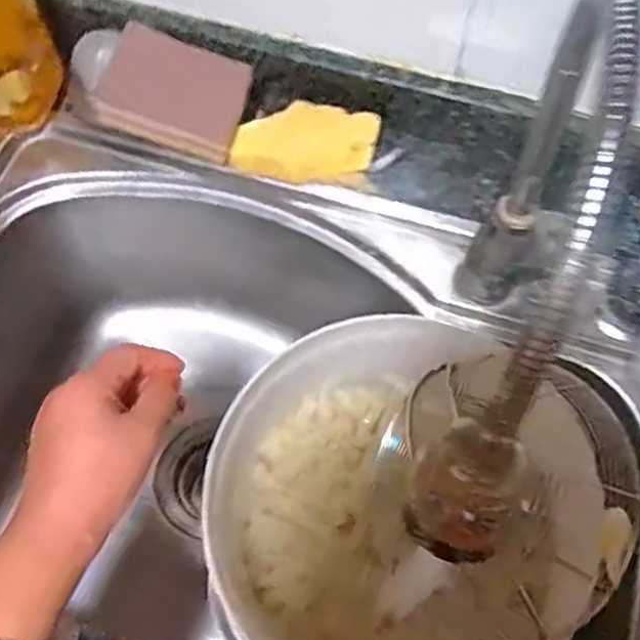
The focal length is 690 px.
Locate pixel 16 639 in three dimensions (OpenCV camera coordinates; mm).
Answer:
(-137, 145, 313)

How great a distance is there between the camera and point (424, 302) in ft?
1.725

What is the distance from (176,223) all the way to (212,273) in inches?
2.61

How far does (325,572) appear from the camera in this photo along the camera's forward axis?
0.466 m

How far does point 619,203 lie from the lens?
500mm

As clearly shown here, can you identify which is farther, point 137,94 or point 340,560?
point 137,94

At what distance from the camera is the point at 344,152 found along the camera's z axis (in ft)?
1.775

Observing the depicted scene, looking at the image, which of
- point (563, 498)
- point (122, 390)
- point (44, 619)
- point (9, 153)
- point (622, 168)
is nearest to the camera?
point (44, 619)

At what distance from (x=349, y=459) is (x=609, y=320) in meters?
0.215

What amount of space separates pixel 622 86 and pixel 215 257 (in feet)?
1.767

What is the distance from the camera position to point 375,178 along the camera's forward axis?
547mm

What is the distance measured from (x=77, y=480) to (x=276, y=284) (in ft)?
1.380

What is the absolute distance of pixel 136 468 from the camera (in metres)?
0.379

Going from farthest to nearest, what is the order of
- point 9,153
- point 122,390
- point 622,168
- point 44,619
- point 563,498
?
point 9,153 → point 622,168 → point 563,498 → point 122,390 → point 44,619

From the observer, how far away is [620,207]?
1.635 feet

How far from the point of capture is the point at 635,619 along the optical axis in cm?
42.8

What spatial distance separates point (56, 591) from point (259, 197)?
31.8 centimetres

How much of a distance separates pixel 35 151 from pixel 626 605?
0.565 metres

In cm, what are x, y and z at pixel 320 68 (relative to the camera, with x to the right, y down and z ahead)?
(0.0, -19.5, 54.2)

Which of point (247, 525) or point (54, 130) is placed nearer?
point (247, 525)

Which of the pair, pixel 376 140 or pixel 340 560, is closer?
pixel 340 560

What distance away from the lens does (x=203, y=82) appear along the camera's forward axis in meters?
0.522

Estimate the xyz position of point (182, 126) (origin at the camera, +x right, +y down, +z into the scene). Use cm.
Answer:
(-10.4, -14.6, 53.0)
